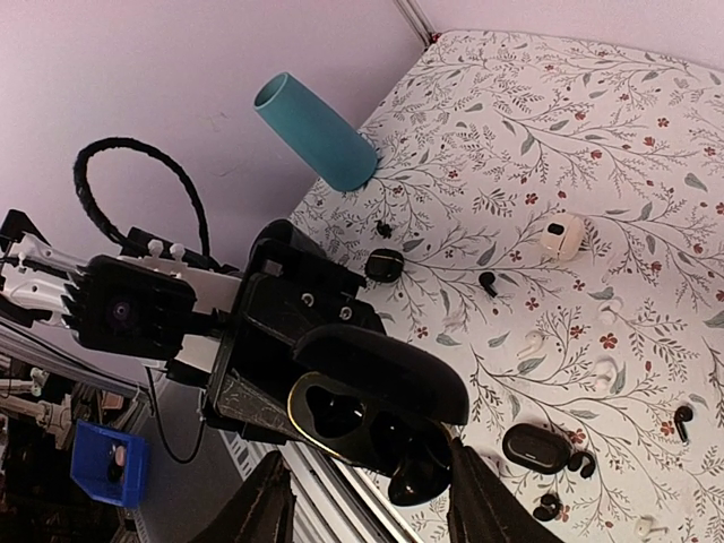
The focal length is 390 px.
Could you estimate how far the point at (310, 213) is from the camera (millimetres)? 676 mm
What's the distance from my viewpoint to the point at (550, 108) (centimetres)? 47.1 cm
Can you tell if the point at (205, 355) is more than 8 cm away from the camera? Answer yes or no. yes
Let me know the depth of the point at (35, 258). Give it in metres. 0.257 m
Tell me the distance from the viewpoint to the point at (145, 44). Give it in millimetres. 481 mm
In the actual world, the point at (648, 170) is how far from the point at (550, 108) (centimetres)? 17.6 cm
